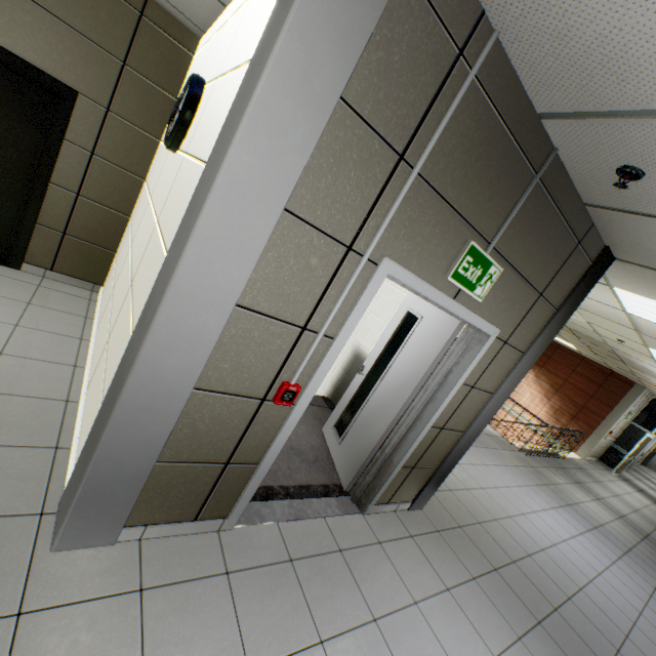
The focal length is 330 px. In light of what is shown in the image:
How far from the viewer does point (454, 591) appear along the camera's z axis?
295 cm

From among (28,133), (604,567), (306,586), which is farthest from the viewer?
(604,567)

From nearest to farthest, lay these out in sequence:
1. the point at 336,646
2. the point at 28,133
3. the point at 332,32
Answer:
the point at 332,32, the point at 336,646, the point at 28,133

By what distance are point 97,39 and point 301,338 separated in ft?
13.1

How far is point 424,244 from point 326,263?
66 cm

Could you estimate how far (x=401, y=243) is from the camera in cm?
187

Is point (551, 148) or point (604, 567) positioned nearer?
point (551, 148)

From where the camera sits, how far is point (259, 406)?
6.40 ft

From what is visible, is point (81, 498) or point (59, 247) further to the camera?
point (59, 247)

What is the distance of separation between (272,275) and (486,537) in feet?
14.2

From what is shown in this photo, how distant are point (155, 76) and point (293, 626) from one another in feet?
17.1

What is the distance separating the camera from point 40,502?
1.89m

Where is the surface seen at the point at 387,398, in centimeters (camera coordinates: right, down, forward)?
(61, 72, 336)

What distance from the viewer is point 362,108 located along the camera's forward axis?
142 cm

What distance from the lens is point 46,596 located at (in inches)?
61.6

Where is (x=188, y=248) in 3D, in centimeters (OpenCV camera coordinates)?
(-57, -32, 133)

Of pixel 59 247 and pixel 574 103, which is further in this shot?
pixel 59 247

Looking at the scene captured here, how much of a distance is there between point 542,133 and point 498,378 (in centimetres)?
213

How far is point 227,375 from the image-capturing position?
1.74 meters

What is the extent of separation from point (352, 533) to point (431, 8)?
3530mm

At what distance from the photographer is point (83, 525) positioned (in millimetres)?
1731

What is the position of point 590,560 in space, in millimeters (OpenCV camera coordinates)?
(3973, 3509, 4957)

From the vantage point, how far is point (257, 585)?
211 centimetres
